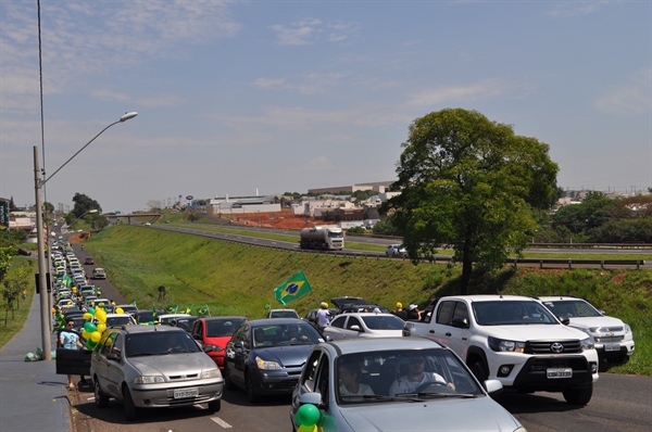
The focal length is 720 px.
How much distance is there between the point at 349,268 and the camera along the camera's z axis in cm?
5862

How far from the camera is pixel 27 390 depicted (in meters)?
16.1

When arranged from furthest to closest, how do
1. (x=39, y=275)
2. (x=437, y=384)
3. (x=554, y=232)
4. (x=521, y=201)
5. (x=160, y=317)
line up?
(x=554, y=232), (x=521, y=201), (x=160, y=317), (x=39, y=275), (x=437, y=384)

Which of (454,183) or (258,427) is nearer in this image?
(258,427)

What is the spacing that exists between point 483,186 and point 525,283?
6685 millimetres

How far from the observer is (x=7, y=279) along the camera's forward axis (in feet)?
165

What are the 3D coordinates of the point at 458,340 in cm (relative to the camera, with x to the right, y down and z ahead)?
(228, 215, 1237)

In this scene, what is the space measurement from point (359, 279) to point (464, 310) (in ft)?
141

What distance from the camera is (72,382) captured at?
62.6 feet

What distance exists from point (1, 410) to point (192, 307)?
3868cm

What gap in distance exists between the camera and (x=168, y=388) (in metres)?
12.2

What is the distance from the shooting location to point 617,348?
16.6 meters

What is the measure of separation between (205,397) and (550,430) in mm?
5758

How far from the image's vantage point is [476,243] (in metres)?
38.5

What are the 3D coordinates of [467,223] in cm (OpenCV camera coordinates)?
(749, 37, 3788)

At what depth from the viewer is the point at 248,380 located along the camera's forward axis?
13695mm

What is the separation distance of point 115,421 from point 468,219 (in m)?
27.9

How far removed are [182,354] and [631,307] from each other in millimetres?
24504

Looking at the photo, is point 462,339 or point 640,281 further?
point 640,281

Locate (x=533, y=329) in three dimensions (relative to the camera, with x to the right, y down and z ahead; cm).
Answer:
(329, 181, 1140)

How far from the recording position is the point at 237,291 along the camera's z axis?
71125 millimetres

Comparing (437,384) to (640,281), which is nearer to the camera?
(437,384)

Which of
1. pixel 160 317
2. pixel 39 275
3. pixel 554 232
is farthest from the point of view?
pixel 554 232
